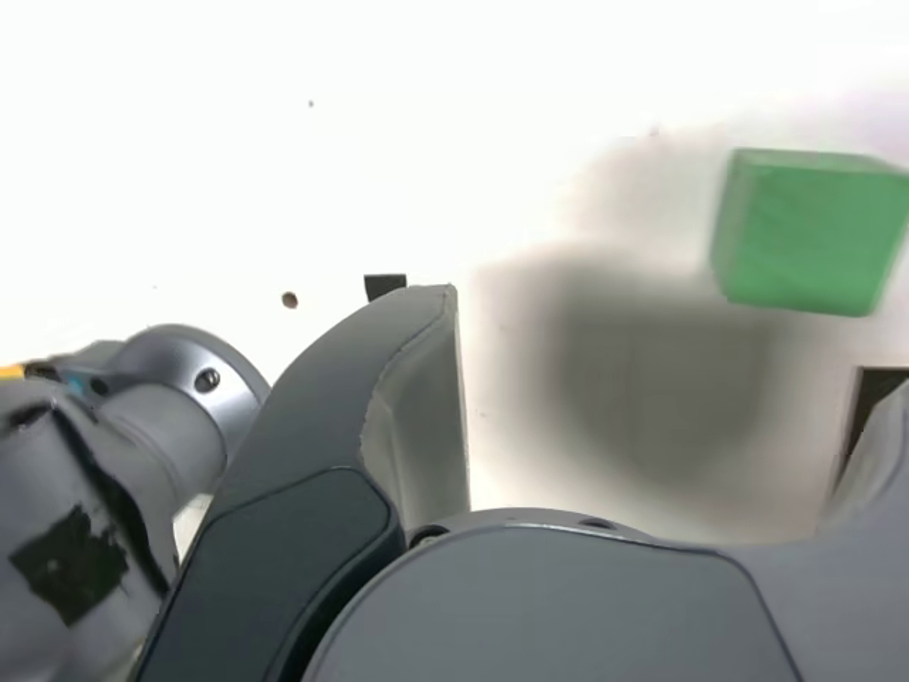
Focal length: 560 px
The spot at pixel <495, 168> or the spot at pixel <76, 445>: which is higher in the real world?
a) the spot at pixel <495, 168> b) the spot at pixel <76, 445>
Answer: b) the spot at pixel <76, 445>
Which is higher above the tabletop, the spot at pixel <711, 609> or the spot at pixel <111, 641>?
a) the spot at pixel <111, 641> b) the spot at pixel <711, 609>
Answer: b) the spot at pixel <711, 609>
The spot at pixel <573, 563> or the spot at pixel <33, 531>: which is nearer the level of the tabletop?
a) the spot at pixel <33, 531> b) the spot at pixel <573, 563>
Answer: a) the spot at pixel <33, 531>
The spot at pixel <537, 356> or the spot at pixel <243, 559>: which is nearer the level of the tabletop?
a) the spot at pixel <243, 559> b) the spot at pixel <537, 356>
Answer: b) the spot at pixel <537, 356>
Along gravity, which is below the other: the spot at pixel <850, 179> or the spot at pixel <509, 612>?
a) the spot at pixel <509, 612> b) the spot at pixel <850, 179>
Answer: b) the spot at pixel <850, 179>
